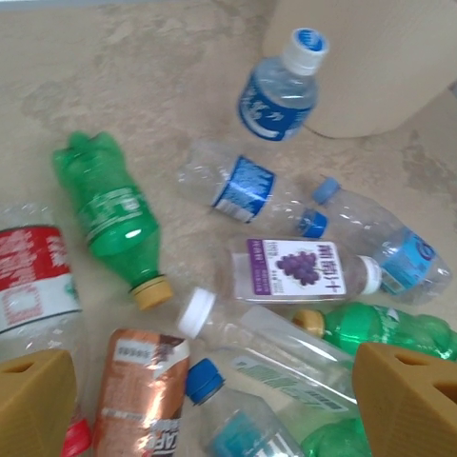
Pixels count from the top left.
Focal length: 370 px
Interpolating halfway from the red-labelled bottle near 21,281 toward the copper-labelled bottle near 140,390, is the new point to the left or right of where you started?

right

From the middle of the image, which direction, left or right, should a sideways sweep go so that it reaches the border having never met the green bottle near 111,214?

right

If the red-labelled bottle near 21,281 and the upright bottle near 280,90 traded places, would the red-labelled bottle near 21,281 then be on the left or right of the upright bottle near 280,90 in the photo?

right

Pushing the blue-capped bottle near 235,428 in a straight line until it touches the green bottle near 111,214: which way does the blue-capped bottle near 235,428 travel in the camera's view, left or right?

left

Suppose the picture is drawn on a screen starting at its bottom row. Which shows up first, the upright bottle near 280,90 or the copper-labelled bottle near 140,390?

the copper-labelled bottle

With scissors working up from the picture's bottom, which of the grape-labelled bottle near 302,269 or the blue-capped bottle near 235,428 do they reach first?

the blue-capped bottle

